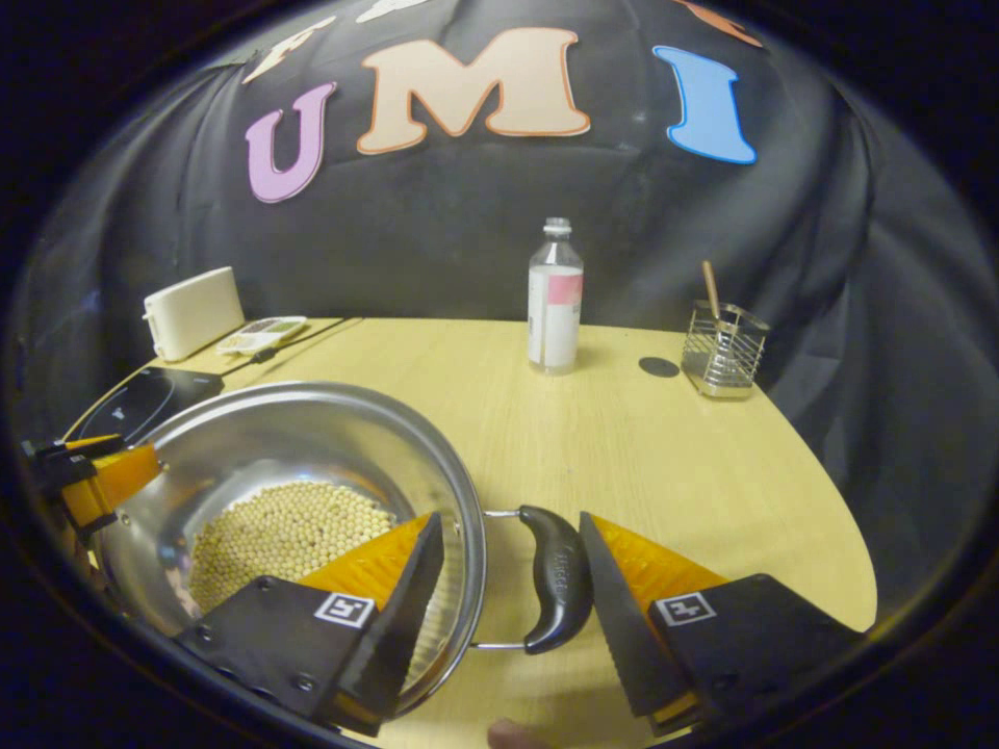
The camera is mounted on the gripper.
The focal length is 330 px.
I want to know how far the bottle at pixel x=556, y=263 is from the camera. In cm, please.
About 33 cm from the camera.
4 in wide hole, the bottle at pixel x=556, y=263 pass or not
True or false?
true
